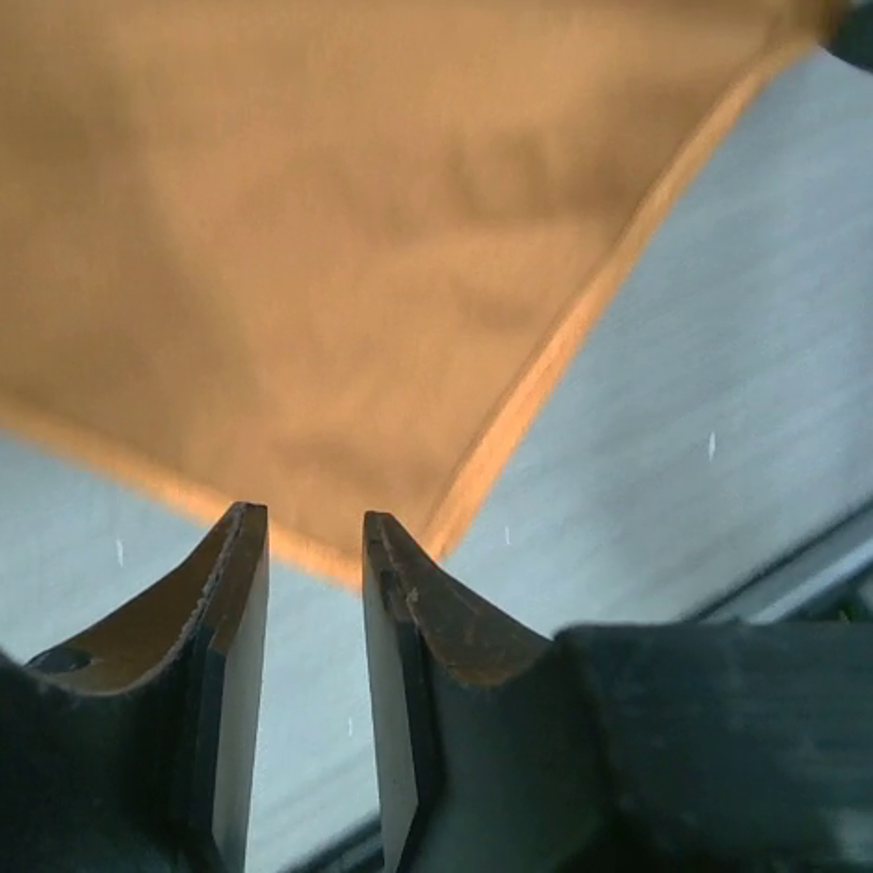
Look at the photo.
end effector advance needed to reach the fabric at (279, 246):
0.08 metres.
